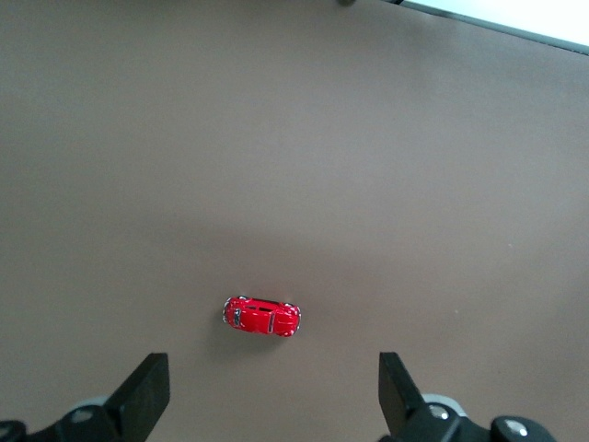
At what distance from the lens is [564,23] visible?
493 mm

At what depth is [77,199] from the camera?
1.703 ft

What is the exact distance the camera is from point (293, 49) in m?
0.496

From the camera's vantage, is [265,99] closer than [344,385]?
Yes

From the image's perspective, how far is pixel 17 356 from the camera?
54.3 centimetres

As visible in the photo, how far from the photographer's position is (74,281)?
53.1 centimetres

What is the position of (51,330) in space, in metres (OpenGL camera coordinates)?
(-0.374, -0.160, -0.539)

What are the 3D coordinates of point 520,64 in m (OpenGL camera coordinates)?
(0.314, 0.225, -0.497)

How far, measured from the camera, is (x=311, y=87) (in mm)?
501

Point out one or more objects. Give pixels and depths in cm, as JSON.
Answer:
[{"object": "toy", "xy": [263, 315], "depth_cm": 50.1}]

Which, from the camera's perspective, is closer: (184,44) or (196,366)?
(184,44)

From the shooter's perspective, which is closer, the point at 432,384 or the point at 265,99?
the point at 265,99

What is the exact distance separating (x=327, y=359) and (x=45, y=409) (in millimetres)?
445

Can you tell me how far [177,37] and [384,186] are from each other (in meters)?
0.360

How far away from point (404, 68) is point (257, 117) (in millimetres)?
218

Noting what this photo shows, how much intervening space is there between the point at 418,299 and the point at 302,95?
13.47 inches

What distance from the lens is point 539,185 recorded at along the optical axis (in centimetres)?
51.2

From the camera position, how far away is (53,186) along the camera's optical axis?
0.518 meters
